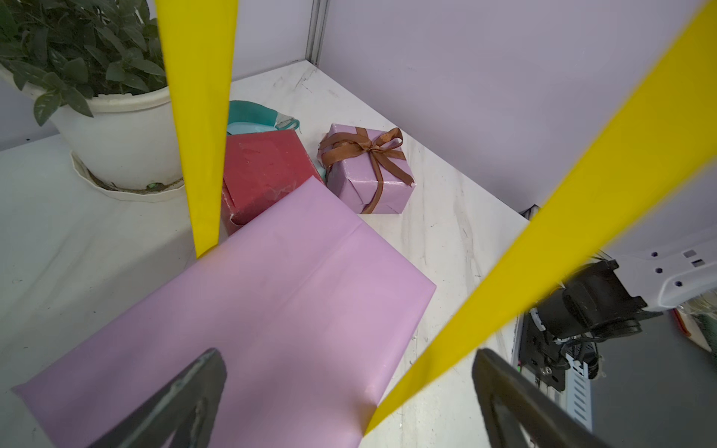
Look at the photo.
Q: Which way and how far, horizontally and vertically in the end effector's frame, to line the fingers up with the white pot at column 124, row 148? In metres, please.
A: Left: 0.262 metres, up: 0.028 metres
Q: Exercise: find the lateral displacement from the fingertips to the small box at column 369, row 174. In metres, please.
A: Right: 0.026 metres
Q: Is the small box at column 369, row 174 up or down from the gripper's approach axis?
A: Down
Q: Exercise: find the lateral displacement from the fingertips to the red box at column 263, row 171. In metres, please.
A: Left: 0.119 metres
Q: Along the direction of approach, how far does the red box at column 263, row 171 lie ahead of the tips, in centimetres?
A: Approx. 26.7 centimetres
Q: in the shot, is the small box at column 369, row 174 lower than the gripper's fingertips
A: Nope
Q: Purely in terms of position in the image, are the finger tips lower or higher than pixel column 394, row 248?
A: Lower
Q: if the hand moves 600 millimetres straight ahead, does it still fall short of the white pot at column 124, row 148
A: Nope
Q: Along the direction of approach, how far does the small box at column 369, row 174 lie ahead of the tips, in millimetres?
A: Approx. 323 millimetres
